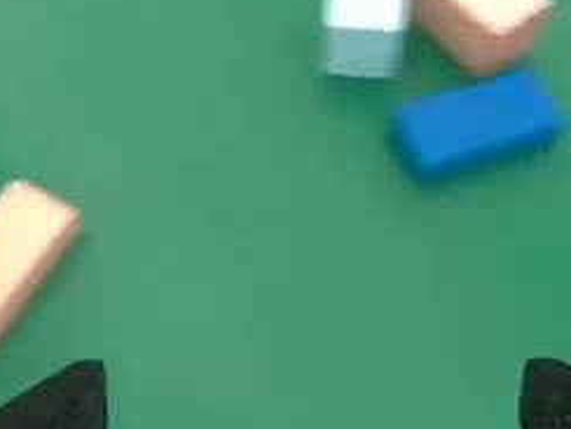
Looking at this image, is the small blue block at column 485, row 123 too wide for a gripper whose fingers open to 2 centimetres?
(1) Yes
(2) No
1
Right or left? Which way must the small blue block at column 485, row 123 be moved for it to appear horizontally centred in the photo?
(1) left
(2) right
1
